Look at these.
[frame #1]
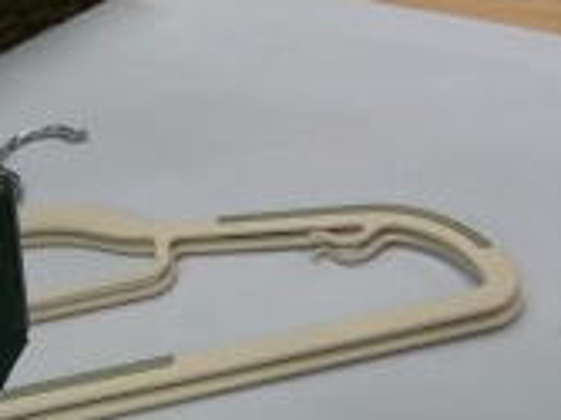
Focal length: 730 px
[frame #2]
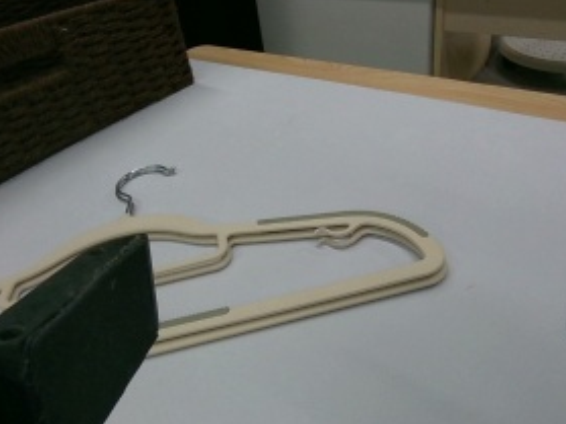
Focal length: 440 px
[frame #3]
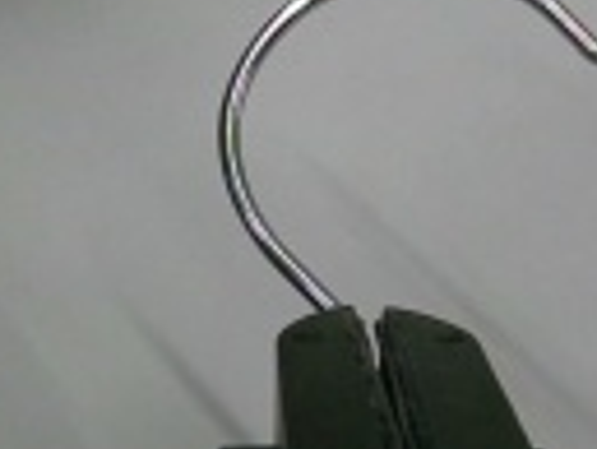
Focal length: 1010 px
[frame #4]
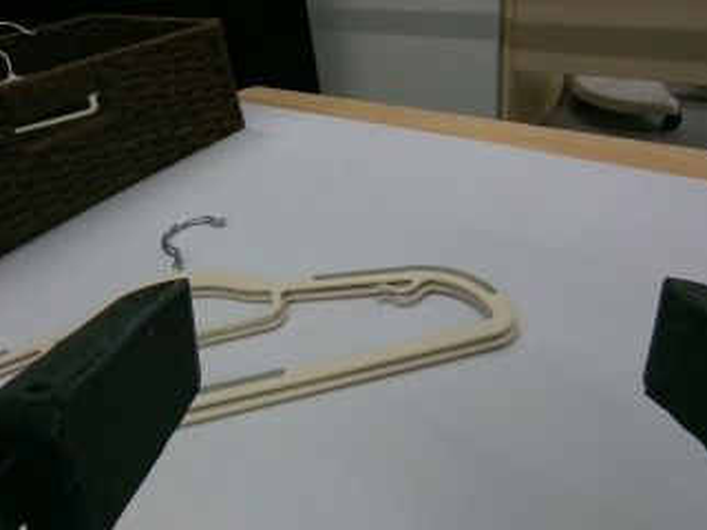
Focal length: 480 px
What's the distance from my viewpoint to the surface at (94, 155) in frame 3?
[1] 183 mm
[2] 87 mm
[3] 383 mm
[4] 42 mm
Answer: [1] 183 mm
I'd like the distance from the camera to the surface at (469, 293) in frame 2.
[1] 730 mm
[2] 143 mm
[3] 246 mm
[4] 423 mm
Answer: [3] 246 mm
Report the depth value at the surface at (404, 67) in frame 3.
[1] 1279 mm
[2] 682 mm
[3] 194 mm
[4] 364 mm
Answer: [3] 194 mm
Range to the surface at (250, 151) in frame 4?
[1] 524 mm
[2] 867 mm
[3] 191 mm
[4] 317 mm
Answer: [1] 524 mm
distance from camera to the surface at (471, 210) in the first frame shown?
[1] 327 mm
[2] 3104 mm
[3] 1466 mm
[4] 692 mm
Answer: [1] 327 mm
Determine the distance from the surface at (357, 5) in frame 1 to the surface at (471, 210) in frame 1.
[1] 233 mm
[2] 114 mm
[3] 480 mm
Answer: [1] 233 mm
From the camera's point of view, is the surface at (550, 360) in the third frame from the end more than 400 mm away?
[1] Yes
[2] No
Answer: [2] No
